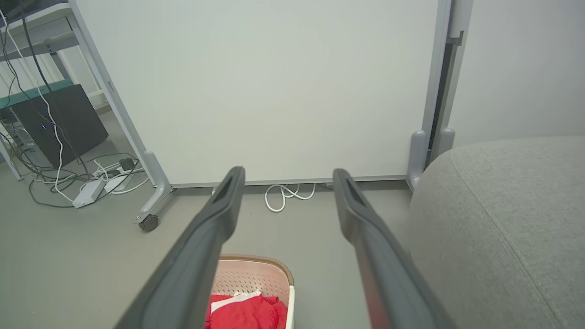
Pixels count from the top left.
- From where this photo was taken, how far away is the surface at column 530, row 236 in mm?
- The surface at column 530, row 236 sits about 221mm away.
- Between the surface at column 526, row 259 and the surface at column 56, row 142, what's the distance in mm?
- Approximately 2103mm.
- I want to know how far the surface at column 530, row 236 is from the surface at column 244, row 130. Measure in mm.
- Just about 697mm.
- Which one's further back, the surface at column 244, row 130 or the surface at column 56, row 142?
- The surface at column 56, row 142 is farther.
- How far does the surface at column 538, row 113 sit from the surface at column 217, row 83 in mm?
- About 928mm, straight-line.
- Guess how far the surface at column 358, row 172 is from the lens. Measure in mm.
- Around 781mm.
